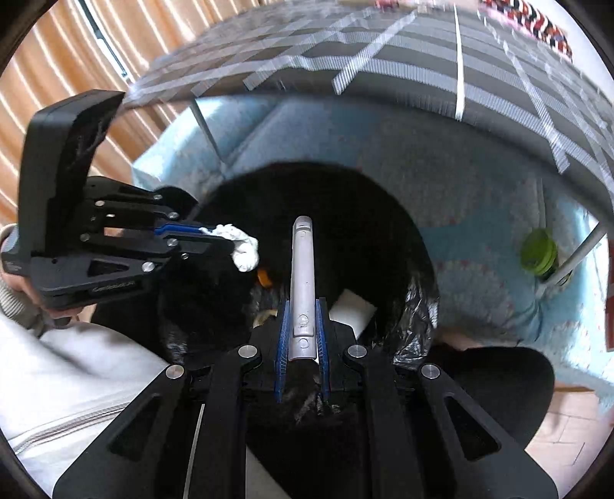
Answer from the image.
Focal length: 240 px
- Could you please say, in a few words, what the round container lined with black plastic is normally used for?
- Collecting rubbish
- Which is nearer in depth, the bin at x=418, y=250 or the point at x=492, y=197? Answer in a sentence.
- Depth-wise, of the bin at x=418, y=250 and the point at x=492, y=197, the nearer is the bin at x=418, y=250.
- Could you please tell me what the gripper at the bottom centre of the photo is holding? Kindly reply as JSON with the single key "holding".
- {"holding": "a slim silvery-white cylinder"}
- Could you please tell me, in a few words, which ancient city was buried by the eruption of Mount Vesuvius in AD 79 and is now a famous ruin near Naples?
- Pompeii
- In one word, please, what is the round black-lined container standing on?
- Floor
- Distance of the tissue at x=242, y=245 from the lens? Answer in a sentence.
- Along the camera's viewing axis, the tissue at x=242, y=245 is 17.2 cm out.
